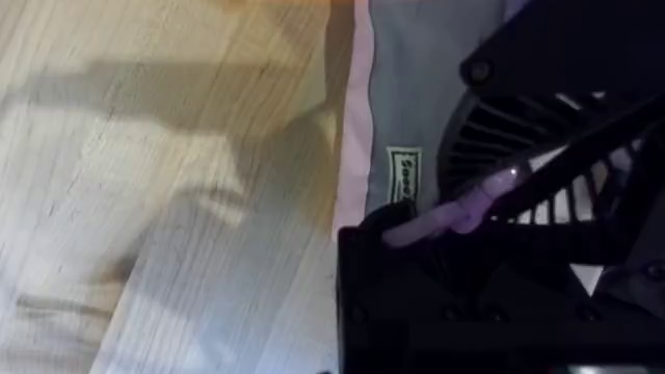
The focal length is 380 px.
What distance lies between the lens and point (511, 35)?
10.0 cm

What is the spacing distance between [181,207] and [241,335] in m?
0.089

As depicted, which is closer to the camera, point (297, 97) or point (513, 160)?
point (513, 160)

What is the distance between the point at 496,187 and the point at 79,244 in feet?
0.696

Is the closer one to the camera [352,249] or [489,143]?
[489,143]

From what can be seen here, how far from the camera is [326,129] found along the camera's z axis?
24.1cm

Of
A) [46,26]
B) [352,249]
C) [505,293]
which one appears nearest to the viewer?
[505,293]

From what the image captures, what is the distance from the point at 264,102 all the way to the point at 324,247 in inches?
3.95

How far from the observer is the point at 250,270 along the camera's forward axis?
237mm

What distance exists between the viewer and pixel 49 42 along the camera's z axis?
0.624 feet

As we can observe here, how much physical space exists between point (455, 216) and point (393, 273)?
0.043 meters

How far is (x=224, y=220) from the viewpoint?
0.228 metres

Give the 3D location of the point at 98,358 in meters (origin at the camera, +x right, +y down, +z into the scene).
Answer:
(-0.131, 0.095, 0.215)

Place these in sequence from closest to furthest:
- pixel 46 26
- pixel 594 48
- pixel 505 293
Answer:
pixel 594 48 → pixel 505 293 → pixel 46 26

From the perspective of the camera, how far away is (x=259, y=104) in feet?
0.742

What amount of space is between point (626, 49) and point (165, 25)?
0.673 feet

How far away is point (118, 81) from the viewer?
0.202 m

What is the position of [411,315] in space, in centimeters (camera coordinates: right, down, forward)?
(2.6, 4.0, 12.0)

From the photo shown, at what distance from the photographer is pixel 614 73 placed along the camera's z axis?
0.092 m

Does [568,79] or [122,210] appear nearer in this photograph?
[568,79]

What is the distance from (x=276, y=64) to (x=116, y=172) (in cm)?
10.9

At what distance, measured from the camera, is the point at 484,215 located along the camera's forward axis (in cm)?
16.3

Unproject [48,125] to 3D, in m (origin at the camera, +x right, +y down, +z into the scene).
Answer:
(-0.144, -0.034, 0.194)
